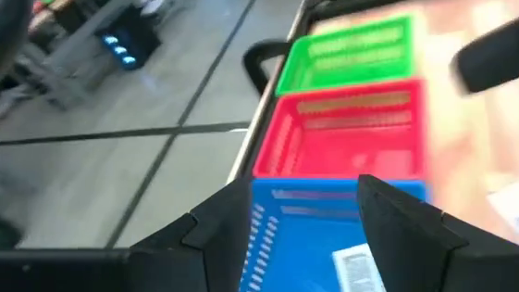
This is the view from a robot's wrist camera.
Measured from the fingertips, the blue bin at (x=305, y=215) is nineteen centimetres away.
